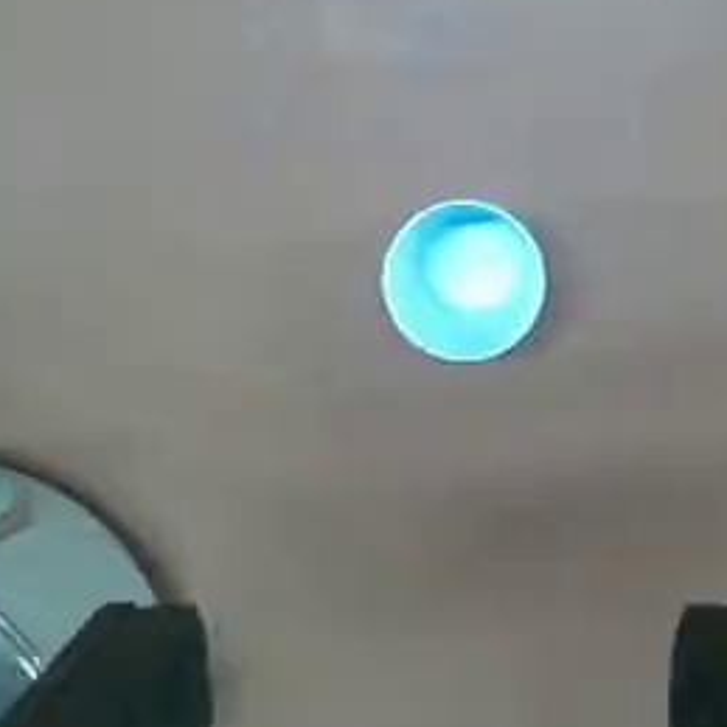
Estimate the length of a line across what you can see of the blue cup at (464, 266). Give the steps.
Actual size ≈ 8.1 cm
Edges: (464, 200), (464, 360)
Size in the image = 360 - 200 = 160 px
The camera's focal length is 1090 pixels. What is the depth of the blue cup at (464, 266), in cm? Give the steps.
Distance = focal length · actual size / size in the image = 1090 · 8.1 / 160 = 55.2 cm
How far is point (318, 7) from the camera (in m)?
0.576
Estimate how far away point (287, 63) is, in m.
0.581
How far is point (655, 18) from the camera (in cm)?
57.3
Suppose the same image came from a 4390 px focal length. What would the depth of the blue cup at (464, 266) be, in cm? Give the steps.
Distance = focal length · actual size / size in the image = 4390 · 8.1 / 160 = 222.2 cm
